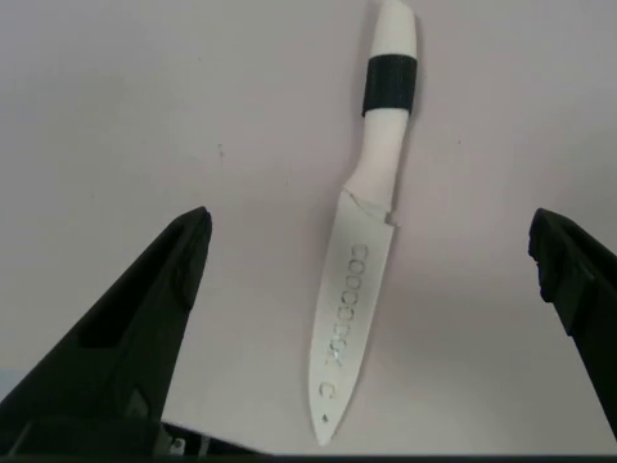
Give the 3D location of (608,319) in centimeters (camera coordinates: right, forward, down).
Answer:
(6.2, 8.2, 1.8)

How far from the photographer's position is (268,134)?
7.77 inches

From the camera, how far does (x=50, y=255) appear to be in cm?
21.3

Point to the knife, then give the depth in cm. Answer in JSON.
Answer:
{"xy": [348, 320], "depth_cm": 18.2}

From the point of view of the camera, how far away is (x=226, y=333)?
0.646ft

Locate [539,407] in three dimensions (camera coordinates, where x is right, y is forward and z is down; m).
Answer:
(0.100, 0.173, 0.076)

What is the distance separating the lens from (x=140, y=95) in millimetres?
209

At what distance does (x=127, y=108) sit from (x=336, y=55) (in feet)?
0.339

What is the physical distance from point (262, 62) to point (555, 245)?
153mm

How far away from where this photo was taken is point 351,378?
182mm

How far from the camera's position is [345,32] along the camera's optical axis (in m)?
0.193

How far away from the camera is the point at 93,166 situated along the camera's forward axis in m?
0.211

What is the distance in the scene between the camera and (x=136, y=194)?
20.7 cm

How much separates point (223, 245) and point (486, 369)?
0.131 m

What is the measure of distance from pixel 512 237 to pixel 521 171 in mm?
29
